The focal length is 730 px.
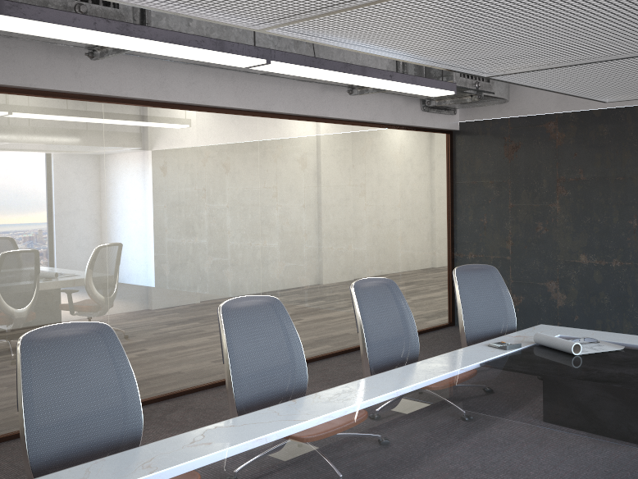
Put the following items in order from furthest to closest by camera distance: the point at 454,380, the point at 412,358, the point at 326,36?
the point at 412,358
the point at 454,380
the point at 326,36

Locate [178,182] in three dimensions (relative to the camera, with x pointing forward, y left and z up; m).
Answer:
(6.12, 1.17, 0.48)

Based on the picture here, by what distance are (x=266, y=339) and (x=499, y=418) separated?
3.94 ft

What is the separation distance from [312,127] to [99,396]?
4.70 meters

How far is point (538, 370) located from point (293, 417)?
1.41 metres

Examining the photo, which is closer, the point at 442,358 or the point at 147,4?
the point at 147,4

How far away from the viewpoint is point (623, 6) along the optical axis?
8.19 feet

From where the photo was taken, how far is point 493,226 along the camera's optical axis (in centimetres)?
863

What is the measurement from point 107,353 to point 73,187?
2769 millimetres

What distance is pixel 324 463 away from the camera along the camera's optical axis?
2.52m

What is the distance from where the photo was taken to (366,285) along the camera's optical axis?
14.0 ft

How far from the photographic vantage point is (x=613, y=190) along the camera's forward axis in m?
7.58

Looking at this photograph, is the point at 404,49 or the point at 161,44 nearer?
the point at 404,49

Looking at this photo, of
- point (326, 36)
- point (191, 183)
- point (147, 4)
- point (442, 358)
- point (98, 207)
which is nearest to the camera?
point (147, 4)

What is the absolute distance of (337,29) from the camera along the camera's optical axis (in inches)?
111

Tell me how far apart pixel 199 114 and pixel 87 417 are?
12.5 feet

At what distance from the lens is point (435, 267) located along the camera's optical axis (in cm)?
882

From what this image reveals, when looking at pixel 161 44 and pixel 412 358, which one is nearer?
pixel 161 44

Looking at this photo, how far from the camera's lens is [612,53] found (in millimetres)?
3369

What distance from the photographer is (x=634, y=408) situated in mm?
3022

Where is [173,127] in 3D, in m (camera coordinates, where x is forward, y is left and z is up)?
(6.06, 1.20, 0.93)

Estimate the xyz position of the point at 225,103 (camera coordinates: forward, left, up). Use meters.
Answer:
(6.28, 0.81, 1.17)

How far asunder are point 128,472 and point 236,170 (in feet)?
14.1
